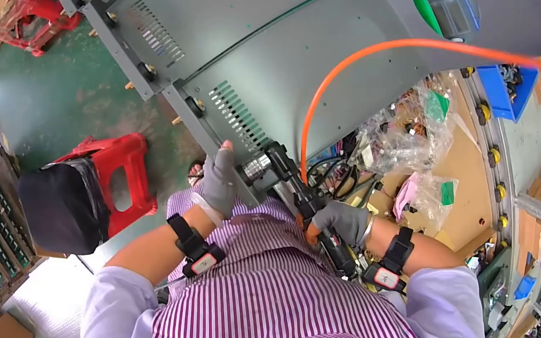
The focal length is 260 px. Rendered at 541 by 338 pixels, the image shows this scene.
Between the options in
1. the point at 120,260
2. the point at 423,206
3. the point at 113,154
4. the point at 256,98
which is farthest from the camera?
the point at 113,154

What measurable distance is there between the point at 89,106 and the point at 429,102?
1.448 metres

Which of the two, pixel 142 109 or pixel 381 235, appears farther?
pixel 142 109

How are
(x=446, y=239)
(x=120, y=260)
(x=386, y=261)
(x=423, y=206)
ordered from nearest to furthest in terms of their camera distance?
(x=120, y=260) → (x=386, y=261) → (x=423, y=206) → (x=446, y=239)

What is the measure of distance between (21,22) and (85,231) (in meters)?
1.421

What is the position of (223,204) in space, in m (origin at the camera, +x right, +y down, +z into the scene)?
(-0.067, 0.050, 0.362)

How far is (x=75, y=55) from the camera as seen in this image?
989 millimetres

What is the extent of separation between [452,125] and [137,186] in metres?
1.128

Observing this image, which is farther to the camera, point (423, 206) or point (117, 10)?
point (423, 206)

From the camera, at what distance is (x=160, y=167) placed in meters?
1.206

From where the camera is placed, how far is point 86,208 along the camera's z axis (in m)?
0.628

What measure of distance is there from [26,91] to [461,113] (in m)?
1.995

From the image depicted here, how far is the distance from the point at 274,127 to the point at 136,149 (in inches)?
32.38

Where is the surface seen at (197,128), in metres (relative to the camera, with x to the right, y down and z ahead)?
(-0.107, -0.060, 0.368)

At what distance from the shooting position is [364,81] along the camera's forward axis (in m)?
0.439

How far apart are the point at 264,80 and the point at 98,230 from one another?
69.3 centimetres

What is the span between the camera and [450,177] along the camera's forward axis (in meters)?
0.607

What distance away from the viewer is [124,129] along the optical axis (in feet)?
3.657

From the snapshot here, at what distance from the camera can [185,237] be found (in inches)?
13.11

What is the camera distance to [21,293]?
1.184 meters

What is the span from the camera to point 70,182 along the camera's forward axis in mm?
597

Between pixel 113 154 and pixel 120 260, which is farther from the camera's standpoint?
pixel 113 154

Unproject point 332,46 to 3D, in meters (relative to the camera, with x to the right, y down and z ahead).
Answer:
(0.118, -0.221, 0.423)
